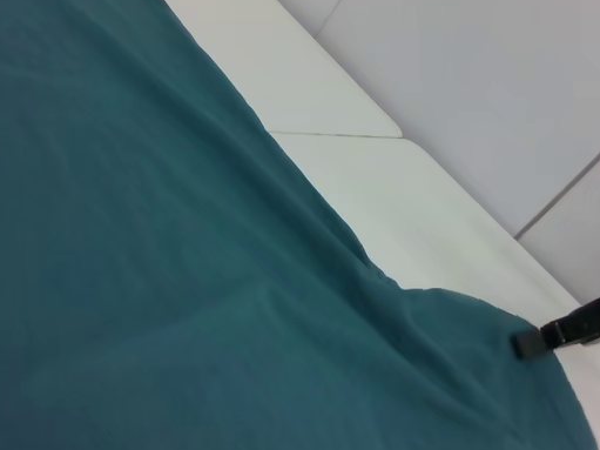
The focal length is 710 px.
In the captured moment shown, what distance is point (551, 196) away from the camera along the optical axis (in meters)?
0.814

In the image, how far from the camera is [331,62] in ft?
3.035

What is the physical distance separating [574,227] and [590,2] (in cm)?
24.1

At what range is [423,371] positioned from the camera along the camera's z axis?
1.553 ft

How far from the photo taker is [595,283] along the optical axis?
801 mm

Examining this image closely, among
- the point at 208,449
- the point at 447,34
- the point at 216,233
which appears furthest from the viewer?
the point at 447,34

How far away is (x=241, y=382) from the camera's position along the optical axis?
0.374 metres

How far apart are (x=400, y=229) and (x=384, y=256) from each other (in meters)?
0.071

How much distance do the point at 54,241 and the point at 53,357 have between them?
7.5 cm

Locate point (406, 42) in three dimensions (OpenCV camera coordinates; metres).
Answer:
(0.133, -0.227, 0.889)

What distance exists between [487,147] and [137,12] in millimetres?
432

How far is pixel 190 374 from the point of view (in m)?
0.357

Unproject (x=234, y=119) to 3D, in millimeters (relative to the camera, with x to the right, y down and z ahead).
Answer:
(-55, -89, 602)

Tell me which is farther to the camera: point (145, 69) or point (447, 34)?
point (447, 34)

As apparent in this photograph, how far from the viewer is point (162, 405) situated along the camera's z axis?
0.331m

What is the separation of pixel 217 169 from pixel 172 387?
0.705 ft

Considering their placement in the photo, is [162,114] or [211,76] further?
[211,76]

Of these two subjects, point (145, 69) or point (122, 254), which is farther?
point (145, 69)

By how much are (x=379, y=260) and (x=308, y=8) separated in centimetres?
51.1

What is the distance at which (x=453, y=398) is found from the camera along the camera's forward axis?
468mm

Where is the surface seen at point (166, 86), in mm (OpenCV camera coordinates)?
(-106, -110, 567)

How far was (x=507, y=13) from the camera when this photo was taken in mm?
806

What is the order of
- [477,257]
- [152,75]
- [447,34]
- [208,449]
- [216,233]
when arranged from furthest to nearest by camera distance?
[447,34] → [477,257] → [152,75] → [216,233] → [208,449]
